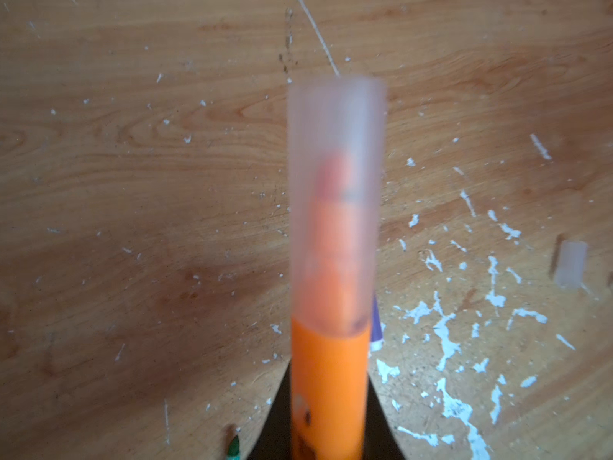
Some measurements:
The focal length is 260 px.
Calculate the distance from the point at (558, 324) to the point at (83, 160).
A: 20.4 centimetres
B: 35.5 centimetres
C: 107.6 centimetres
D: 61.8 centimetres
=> B
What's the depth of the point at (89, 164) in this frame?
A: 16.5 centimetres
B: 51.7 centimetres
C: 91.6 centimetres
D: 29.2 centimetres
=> A
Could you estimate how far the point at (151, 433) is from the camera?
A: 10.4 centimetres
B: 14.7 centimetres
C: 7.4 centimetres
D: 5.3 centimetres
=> B
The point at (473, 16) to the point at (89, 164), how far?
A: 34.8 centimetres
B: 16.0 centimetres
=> A
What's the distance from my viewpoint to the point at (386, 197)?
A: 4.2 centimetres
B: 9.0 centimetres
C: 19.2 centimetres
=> C
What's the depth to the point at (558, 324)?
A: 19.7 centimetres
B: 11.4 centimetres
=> A
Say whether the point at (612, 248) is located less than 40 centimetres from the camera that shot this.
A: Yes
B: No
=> A
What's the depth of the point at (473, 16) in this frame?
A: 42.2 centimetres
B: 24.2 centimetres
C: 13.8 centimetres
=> B
